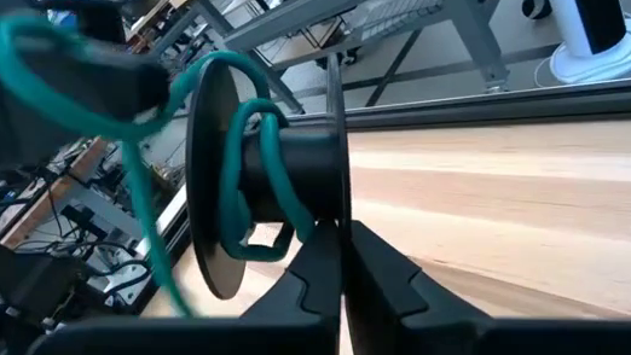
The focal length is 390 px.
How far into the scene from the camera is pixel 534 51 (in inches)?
61.41

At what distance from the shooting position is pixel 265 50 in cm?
223.1

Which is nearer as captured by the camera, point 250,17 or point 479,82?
point 479,82

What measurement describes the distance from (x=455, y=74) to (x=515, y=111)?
1.601m

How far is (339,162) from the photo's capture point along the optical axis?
0.110m

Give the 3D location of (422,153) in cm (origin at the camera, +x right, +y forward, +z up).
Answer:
(10.7, 39.7, 2.4)

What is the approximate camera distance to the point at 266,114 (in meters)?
0.120

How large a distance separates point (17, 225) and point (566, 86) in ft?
6.801

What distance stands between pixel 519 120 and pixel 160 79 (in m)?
0.328

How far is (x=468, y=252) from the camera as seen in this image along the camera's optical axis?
29.6 cm

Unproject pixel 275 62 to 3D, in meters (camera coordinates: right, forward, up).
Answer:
(-0.218, 2.080, 0.618)

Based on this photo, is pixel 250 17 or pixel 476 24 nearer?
pixel 476 24

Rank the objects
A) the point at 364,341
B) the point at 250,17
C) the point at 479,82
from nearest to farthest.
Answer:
the point at 364,341 → the point at 479,82 → the point at 250,17

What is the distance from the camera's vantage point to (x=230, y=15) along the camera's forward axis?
79.63 inches

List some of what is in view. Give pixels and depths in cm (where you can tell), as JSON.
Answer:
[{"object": "black spool", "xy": [206, 187], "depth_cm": 10.9}, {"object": "green cord", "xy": [236, 164]}]

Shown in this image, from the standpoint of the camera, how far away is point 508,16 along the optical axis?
1.811 metres

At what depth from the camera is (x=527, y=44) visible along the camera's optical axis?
5.288 feet

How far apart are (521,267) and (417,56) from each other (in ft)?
6.708
